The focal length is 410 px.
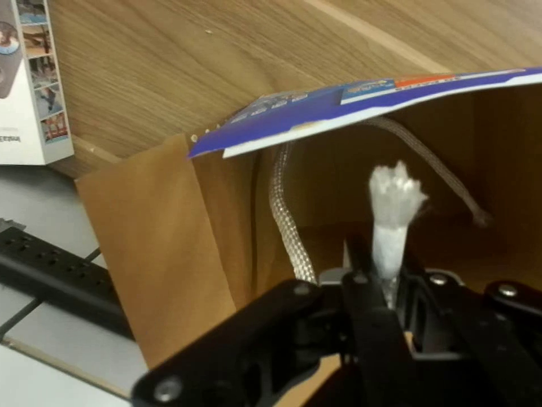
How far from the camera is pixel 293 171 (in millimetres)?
503

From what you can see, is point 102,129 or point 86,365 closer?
point 86,365

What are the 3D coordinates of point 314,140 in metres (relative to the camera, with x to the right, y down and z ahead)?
(0.051, -0.074, 0.487)

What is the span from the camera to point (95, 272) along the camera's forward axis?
41.7 cm

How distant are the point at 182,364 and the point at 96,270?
0.36 m

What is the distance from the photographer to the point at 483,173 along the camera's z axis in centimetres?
43.9

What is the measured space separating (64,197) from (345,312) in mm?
513

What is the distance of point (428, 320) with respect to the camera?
0.377 feet

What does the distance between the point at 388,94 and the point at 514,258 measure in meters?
0.27

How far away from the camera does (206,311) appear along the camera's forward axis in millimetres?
297

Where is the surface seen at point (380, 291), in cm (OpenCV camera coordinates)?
(3.2, 2.6, 12.0)

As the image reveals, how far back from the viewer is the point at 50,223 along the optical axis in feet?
1.59

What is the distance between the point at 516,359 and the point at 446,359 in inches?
0.58

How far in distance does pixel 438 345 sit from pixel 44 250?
1.300ft

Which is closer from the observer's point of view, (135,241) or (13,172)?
(135,241)

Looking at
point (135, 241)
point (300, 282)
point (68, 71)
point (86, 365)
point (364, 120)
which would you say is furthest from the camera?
point (68, 71)

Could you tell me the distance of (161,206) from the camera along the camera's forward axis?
0.26 m

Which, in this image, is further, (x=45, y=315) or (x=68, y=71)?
(x=68, y=71)

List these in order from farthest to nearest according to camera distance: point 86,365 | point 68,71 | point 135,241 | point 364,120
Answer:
point 68,71
point 364,120
point 86,365
point 135,241

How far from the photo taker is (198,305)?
29.2 centimetres

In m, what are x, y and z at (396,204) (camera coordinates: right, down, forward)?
(0.043, 0.000, 0.139)

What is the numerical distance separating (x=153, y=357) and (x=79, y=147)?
0.36 m

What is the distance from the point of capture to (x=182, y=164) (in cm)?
27.1
